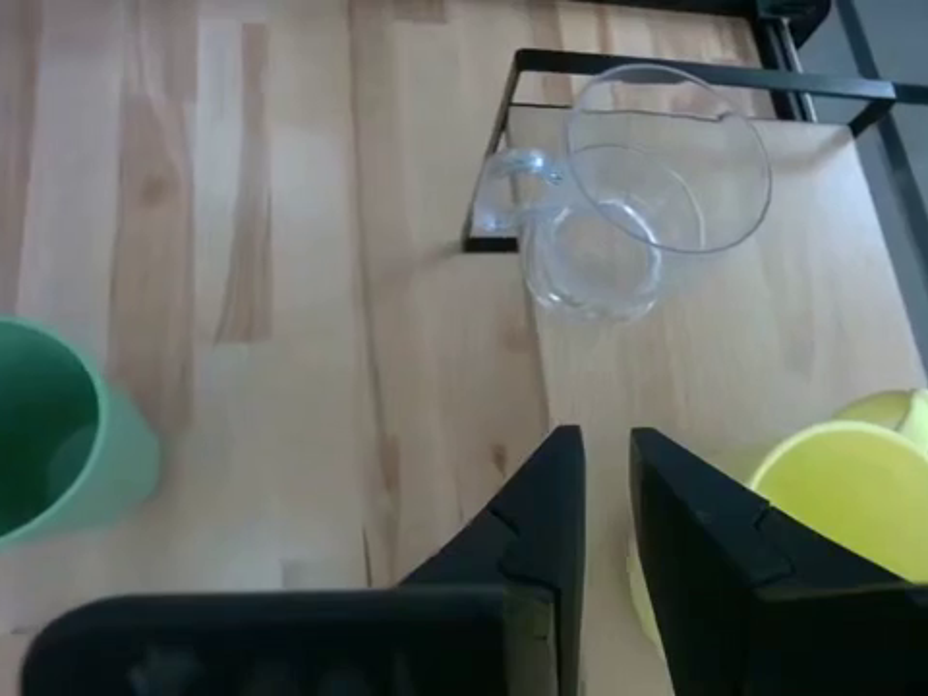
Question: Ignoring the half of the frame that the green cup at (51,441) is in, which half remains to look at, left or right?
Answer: right

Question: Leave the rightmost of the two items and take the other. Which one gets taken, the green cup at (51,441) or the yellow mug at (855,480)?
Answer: the green cup

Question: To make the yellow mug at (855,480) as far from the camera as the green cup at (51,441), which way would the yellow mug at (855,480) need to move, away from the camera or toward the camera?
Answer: away from the camera

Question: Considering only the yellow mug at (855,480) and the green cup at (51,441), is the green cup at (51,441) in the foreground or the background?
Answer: the background

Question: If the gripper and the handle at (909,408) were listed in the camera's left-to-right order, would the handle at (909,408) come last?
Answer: yes

